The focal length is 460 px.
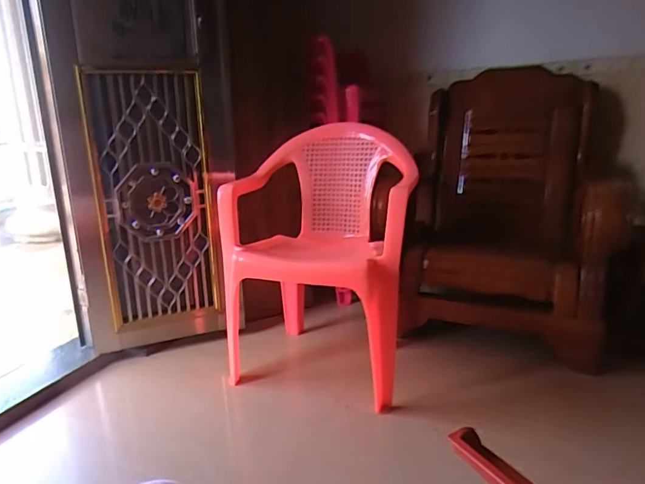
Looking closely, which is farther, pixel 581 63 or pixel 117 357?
pixel 581 63

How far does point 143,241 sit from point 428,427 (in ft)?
3.205

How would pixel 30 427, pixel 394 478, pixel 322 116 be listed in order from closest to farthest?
pixel 394 478 < pixel 30 427 < pixel 322 116

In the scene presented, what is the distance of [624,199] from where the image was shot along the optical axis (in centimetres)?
137.0

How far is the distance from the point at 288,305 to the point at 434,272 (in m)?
0.522

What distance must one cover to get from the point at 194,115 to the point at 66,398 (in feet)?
2.989

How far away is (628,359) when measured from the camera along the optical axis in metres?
1.390

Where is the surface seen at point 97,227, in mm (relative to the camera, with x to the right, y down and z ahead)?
(-681, -45, 1332)

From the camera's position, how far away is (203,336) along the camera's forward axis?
155.9 cm

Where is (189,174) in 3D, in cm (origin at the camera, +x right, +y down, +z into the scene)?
(-41.5, -20.8, 139.4)

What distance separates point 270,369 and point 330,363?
193mm

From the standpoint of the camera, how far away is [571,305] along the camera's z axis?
4.412 ft

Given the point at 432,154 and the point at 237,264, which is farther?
the point at 432,154

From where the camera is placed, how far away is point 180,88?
4.191ft

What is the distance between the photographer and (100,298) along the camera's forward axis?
1409 millimetres

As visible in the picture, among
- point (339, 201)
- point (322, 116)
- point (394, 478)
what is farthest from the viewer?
point (322, 116)

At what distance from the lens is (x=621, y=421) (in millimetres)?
1312

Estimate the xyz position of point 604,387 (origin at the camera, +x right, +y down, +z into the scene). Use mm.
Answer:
(787, 408, 1355)

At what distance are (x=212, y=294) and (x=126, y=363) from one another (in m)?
0.353

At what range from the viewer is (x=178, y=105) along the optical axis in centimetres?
129.5

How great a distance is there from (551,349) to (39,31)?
1671 mm

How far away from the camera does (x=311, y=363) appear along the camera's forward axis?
1481 mm
